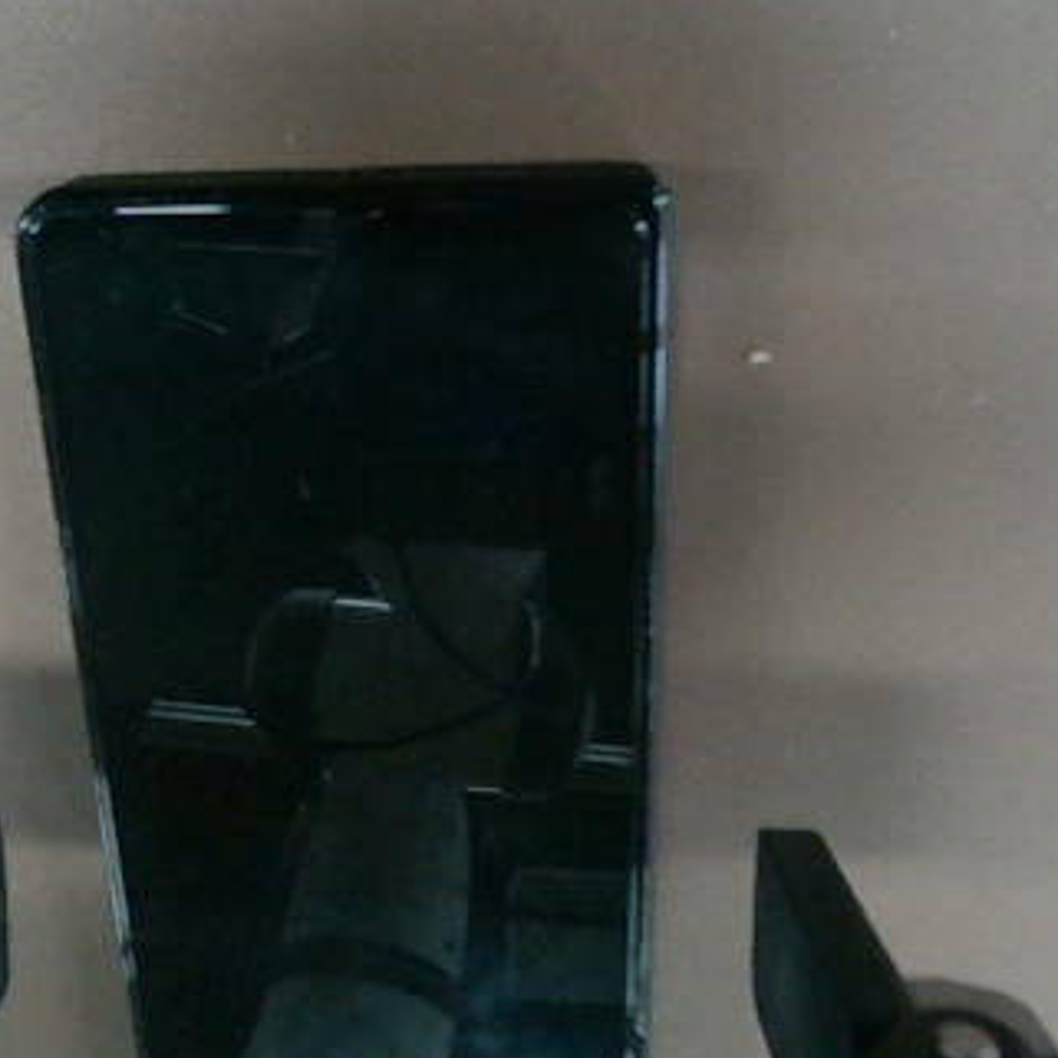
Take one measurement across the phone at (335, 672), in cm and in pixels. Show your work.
Physical size: about 6.9 cm
Edge pixels: (84, 672), (650, 672)
Size in the image = 650 - 84 = 566 px
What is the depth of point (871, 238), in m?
0.146
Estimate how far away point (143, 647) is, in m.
0.153
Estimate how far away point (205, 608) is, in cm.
15.1
